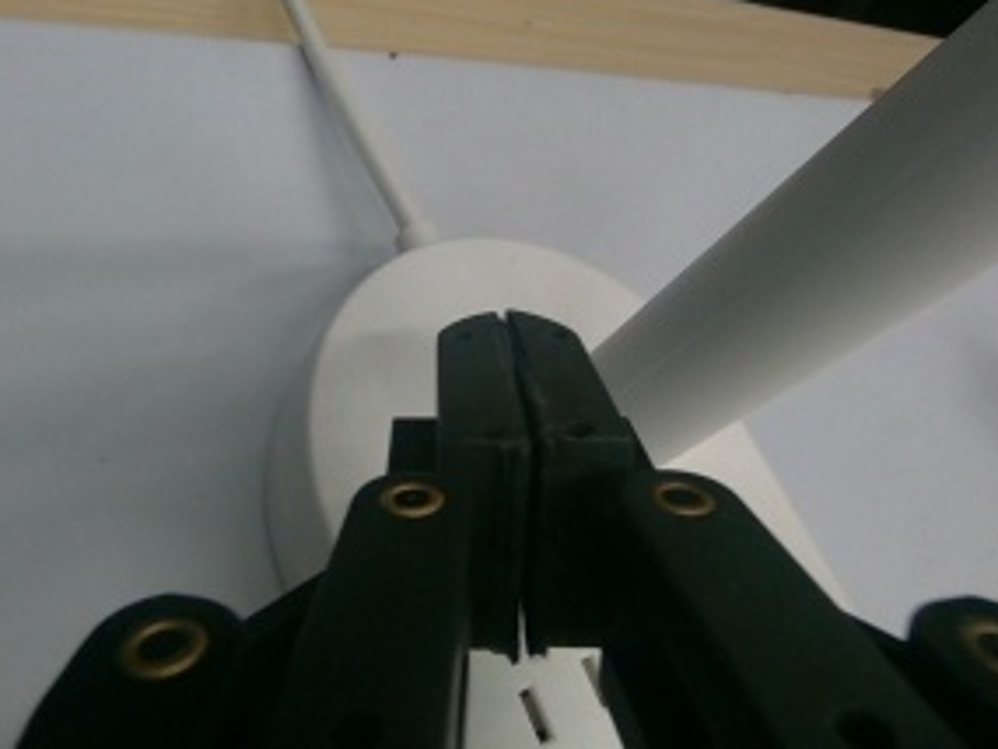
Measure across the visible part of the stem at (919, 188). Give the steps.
Actual size ≈ 2.0 cm
Opposite edges: (859, 119), (985, 264)
Apparent size = √((985 - 859)² + (264 - 119)²) = 192 px
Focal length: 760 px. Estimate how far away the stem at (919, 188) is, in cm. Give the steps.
Depth = focal length × actual size / apparent size = 760 × 2.0 / 192 = 7.9 cm
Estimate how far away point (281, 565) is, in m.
0.139
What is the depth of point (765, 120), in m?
0.312
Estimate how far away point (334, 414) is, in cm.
12.8
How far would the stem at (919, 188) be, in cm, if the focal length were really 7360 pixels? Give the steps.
Depth = focal length × actual size / apparent size = 7360 × 2.0 / 192 = 76.7 cm
